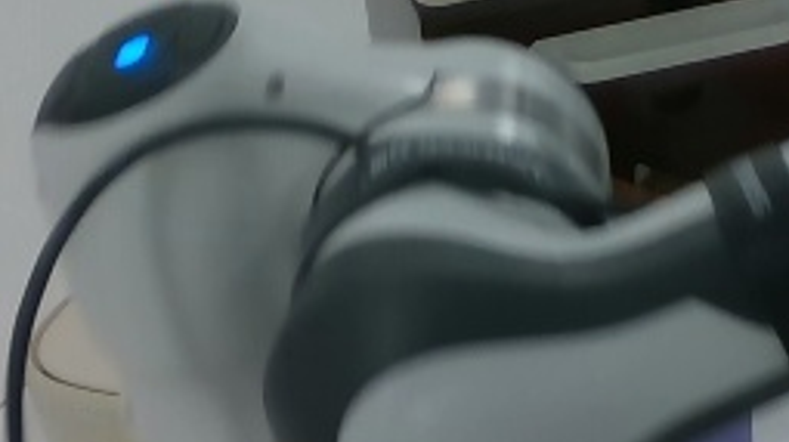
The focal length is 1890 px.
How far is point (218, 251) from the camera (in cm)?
56.9
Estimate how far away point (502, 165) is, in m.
0.542
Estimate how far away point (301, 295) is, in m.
0.525
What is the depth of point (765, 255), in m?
0.485
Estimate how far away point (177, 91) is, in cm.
55.2
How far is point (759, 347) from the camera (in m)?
0.496
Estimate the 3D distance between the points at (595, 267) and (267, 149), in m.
0.127
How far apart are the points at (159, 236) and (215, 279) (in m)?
0.023
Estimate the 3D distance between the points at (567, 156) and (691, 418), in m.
0.096
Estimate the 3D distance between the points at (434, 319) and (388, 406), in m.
0.026
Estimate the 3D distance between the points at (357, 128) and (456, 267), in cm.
9.2
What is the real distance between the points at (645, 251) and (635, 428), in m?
0.049
